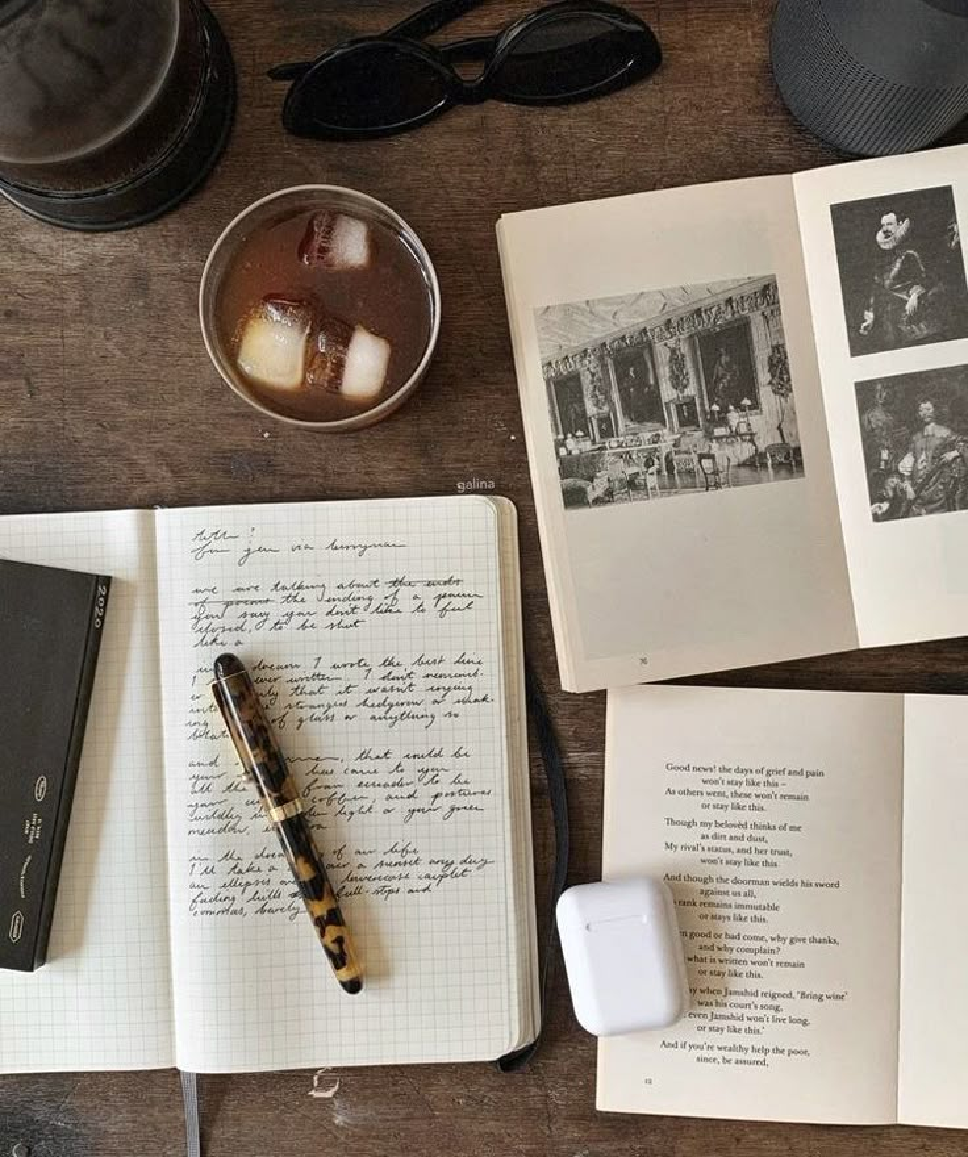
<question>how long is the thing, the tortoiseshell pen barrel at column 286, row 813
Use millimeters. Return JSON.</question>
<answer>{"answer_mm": 130}</answer>
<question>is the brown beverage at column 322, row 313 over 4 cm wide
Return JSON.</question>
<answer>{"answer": true}</answer>
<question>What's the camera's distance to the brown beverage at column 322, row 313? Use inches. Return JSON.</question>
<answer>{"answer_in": 22.7}</answer>
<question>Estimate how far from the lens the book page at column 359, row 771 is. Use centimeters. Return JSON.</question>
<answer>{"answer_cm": 60.2}</answer>
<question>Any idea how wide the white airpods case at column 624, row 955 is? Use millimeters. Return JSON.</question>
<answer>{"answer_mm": 43}</answer>
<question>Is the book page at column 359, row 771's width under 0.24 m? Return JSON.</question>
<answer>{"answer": true}</answer>
